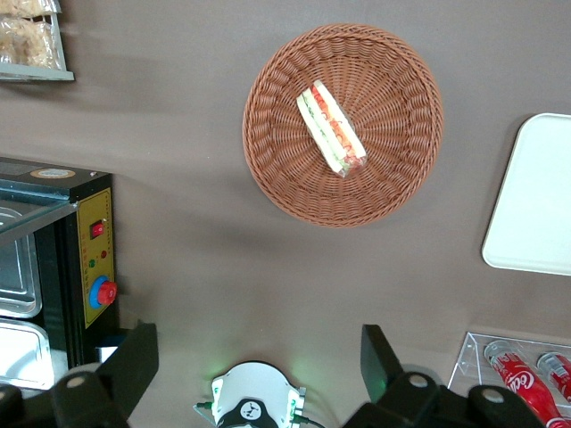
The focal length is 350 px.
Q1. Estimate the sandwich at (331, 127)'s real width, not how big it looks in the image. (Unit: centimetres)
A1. roughly 5.1 cm

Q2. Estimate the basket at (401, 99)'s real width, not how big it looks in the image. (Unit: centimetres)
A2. roughly 29.0 cm

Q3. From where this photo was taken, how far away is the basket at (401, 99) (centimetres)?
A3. 53.1 cm, roughly.

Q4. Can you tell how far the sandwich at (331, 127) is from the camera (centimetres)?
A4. Depth: 47.2 cm.

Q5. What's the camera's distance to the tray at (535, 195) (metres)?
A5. Looks like 0.576 m.

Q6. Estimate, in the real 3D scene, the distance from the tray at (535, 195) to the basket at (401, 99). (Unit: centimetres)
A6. approx 28.5 cm

